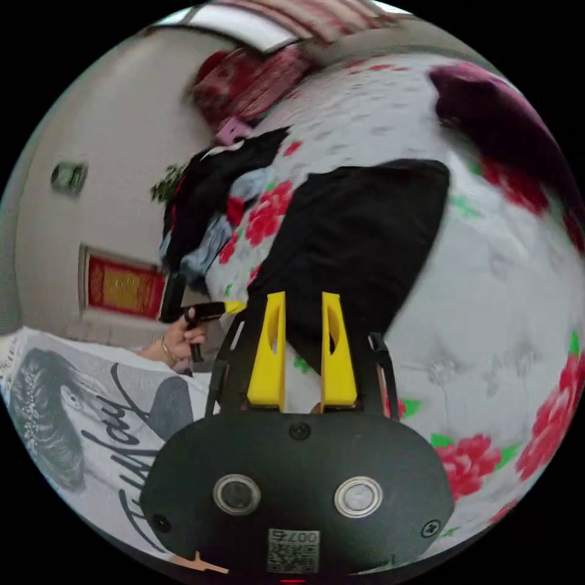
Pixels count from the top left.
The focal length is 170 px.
Need depth of the spot at pixel (397, 242) from the camera. In mm, please. No need to be exact.

228 mm.

Need depth of the spot at pixel (278, 273) from the camera. In mm, please. No need to be exact.

383 mm.

Need depth of the spot at pixel (258, 223) from the camera. In mm, please. No need to be exact.

535 mm.

